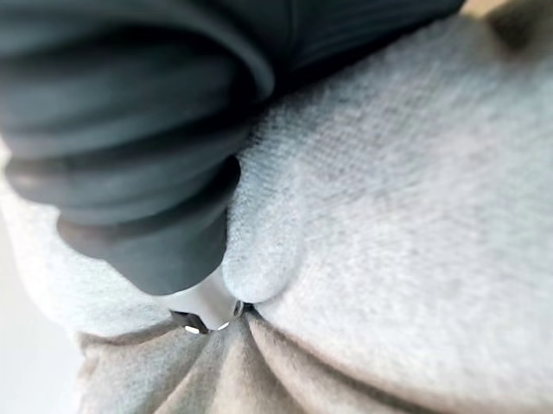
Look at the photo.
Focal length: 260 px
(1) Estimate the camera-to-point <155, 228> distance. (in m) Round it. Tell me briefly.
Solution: Point <155, 228> sits 0.06 m from the camera.
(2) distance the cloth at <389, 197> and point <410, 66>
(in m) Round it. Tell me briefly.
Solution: Straight-line distance, the cloth at <389, 197> to point <410, 66>: 0.03 m.
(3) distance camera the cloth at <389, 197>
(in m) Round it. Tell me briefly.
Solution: Seen from the camera, the cloth at <389, 197> lies at a depth of 0.06 m.
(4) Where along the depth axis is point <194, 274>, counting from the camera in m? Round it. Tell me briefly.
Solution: From where the picture was taken, point <194, 274> is about 0.07 m away.
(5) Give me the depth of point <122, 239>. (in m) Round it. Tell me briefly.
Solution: Point <122, 239> has a depth from the camera of 0.06 m.
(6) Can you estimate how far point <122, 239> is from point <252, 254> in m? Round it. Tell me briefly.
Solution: Going straight from point <252, 254> to point <122, 239> covers 0.03 m.
